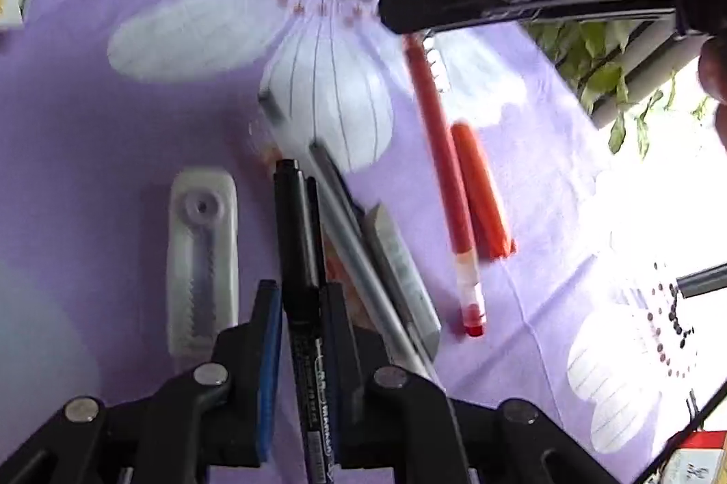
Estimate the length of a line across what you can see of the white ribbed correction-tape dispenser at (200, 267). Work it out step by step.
Physical size ≈ 2.4 cm
Edge pixels: (167, 267), (237, 267)
Apparent size = 237 - 167 = 70 px
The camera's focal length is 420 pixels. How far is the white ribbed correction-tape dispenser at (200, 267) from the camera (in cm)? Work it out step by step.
Depth = focal length * physical size / apparent size = 420 * 2.4 / 70 = 14.4 cm
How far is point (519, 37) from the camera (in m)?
0.24
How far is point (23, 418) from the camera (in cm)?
11.2
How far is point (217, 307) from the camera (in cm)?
13.3
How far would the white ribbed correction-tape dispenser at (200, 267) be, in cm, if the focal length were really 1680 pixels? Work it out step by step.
Depth = focal length * physical size / apparent size = 1680 * 2.4 / 70 = 57.6 cm
